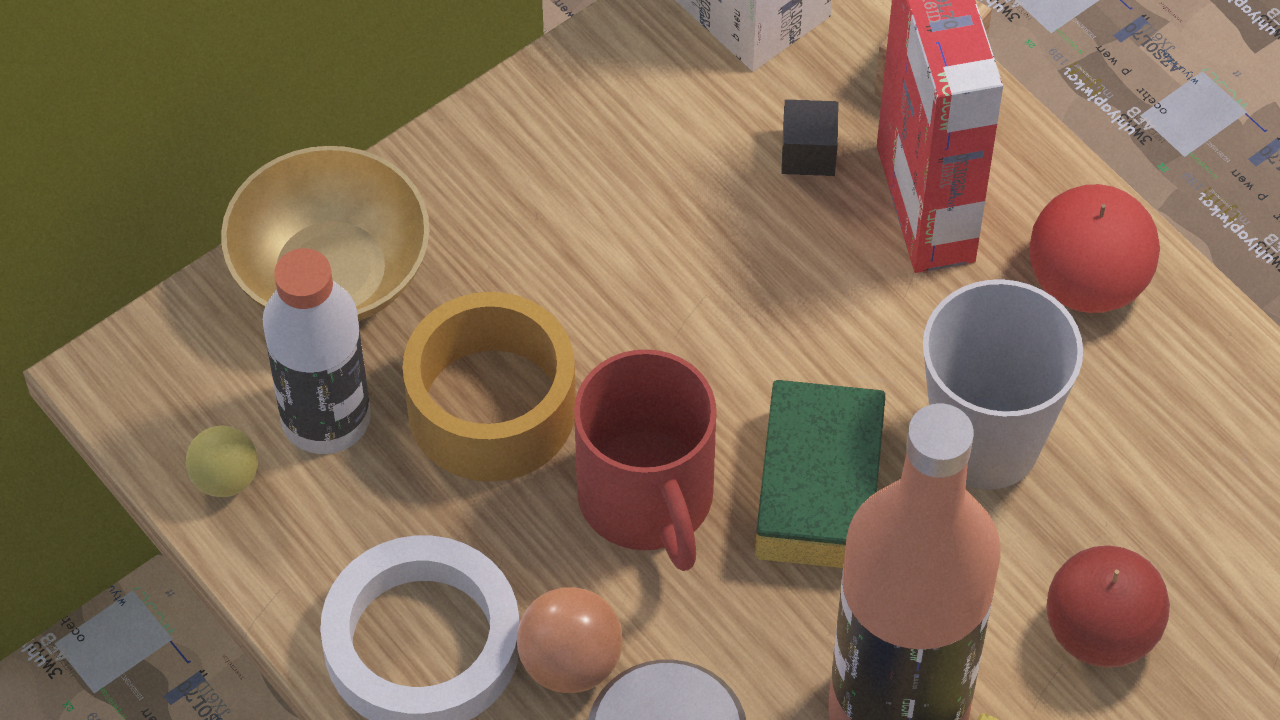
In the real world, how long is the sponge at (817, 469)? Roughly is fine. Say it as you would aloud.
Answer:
ten centimetres
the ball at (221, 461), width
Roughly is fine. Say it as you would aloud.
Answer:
four centimetres
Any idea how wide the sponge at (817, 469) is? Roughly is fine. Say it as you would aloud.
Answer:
six centimetres
